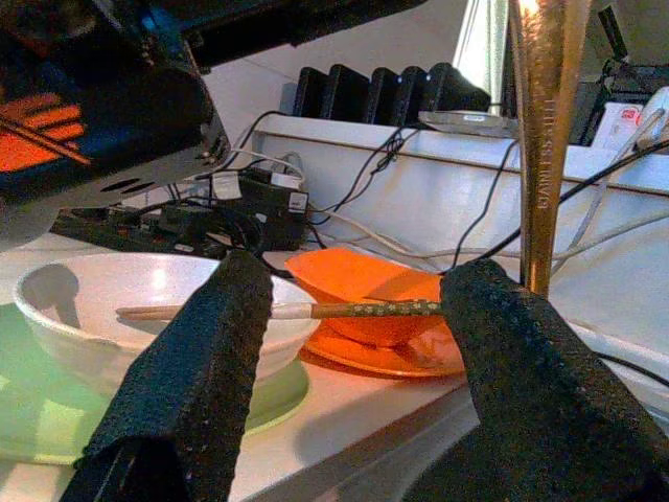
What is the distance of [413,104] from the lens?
70.4 centimetres

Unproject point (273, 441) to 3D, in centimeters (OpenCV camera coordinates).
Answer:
(-3.3, 11.1, 23.9)

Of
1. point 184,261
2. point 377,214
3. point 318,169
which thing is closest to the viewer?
point 184,261

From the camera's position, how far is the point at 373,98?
2.472 feet

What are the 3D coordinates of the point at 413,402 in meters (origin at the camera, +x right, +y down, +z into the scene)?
(0.062, 0.119, 0.320)

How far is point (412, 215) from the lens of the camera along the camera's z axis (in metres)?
0.616

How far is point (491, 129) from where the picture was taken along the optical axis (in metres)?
0.515

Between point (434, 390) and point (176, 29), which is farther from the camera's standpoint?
point (434, 390)

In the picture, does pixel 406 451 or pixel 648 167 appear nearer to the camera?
pixel 406 451

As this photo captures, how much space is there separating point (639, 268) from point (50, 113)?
0.513m

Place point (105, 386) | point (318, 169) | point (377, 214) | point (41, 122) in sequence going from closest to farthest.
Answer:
point (41, 122), point (105, 386), point (377, 214), point (318, 169)

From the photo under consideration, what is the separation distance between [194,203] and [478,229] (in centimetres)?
39.7

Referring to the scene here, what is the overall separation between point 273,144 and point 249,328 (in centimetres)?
81.9

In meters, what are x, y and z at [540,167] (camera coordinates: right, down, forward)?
(0.043, -0.016, 0.086)

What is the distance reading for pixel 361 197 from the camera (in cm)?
68.8

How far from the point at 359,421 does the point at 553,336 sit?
0.234m

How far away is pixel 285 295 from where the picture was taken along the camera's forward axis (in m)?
0.281

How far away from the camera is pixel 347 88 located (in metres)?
0.798

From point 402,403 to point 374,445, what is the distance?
6.3 centimetres

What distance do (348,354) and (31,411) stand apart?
0.229 meters

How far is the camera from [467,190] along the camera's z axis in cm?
55.6

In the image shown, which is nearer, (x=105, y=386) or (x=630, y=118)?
(x=105, y=386)

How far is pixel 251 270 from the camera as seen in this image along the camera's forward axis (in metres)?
0.097
